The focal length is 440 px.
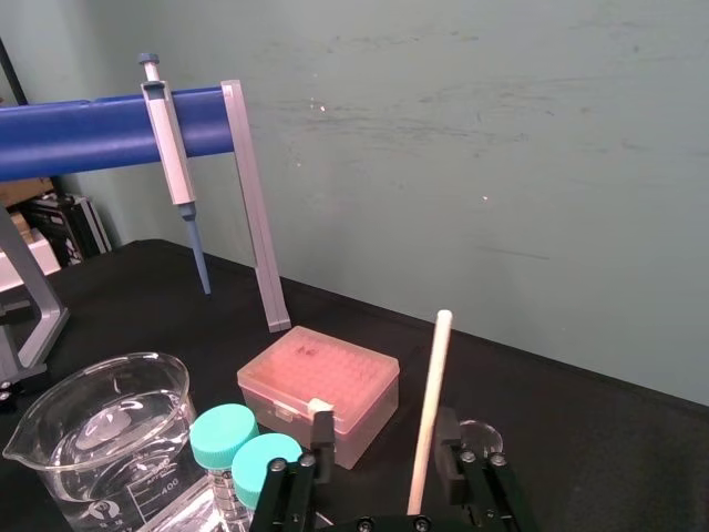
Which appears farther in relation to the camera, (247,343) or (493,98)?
(493,98)

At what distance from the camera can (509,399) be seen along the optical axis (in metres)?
0.40

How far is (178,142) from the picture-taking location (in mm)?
437

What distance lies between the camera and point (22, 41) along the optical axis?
1390 mm

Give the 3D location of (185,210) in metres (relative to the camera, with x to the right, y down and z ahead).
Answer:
(-0.179, -0.065, 0.449)

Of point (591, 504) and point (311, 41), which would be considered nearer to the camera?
point (591, 504)

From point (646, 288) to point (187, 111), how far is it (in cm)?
64.4

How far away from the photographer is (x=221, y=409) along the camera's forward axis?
0.788 ft

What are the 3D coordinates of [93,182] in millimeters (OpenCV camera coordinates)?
(-952, -326, 1554)

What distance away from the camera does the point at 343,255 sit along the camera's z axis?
95.0cm

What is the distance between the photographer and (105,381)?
29.6cm

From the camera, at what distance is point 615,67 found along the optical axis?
53.6cm

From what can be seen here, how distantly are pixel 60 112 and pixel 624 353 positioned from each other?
0.80 metres

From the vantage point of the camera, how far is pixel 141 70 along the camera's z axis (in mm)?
1096

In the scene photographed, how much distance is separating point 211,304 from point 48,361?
0.20 meters

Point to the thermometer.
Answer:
[431,411]

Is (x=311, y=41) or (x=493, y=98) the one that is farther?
(x=311, y=41)

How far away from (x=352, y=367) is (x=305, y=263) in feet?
2.23
